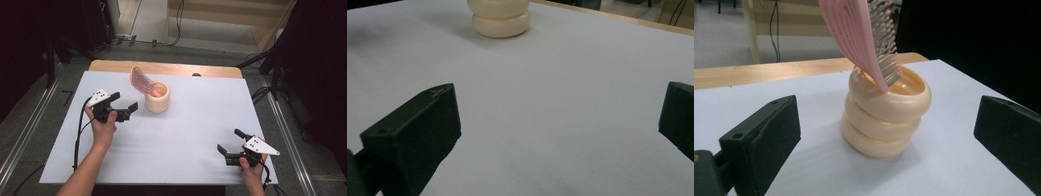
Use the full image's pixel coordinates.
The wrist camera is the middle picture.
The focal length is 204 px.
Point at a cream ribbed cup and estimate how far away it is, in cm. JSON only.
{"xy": [498, 11], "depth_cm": 30.9}
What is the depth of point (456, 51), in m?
0.30
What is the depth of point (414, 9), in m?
0.48
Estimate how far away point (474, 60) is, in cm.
28.4
